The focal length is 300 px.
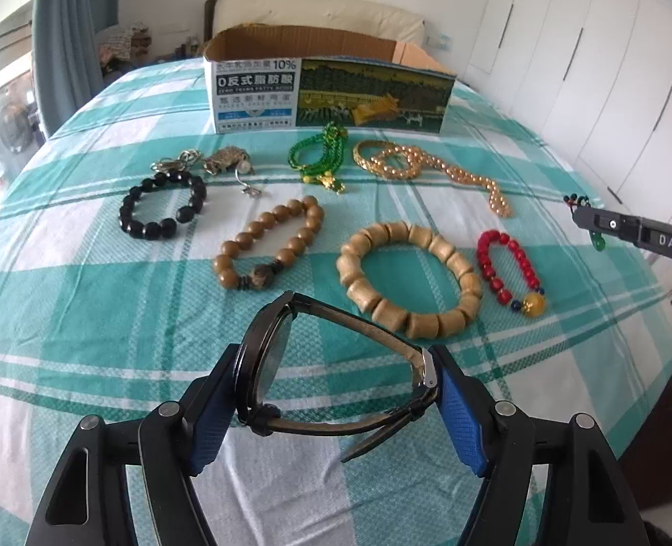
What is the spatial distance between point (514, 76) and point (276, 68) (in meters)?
2.592

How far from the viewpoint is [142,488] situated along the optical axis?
84mm

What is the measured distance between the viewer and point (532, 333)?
6.57 inches

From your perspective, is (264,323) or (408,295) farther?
(408,295)

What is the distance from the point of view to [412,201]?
0.236 metres

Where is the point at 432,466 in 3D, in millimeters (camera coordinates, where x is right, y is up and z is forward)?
(45, -90, 112)

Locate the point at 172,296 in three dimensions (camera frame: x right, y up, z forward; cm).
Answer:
(-9.1, -1.3, 14.9)

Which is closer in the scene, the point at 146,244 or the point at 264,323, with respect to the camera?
the point at 264,323

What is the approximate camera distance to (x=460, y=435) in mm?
75

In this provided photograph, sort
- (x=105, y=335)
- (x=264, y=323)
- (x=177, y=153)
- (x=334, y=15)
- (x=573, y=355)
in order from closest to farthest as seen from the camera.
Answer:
(x=264, y=323) < (x=105, y=335) < (x=573, y=355) < (x=177, y=153) < (x=334, y=15)

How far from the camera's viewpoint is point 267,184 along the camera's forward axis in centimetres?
22.2

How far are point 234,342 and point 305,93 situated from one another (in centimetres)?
24.8

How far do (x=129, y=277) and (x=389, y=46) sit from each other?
0.497 metres

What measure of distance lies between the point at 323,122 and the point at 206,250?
204 mm

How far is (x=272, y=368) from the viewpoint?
9.6 cm

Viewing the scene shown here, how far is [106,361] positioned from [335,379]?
0.397ft

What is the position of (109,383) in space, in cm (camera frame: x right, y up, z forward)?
(-11.3, -5.6, 11.0)

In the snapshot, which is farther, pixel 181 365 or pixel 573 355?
pixel 573 355

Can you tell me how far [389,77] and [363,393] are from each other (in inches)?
11.73

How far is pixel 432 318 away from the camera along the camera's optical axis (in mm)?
150

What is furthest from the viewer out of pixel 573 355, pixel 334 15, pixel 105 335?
pixel 334 15

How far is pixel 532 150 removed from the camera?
404 mm

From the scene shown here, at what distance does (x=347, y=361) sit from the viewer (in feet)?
0.469
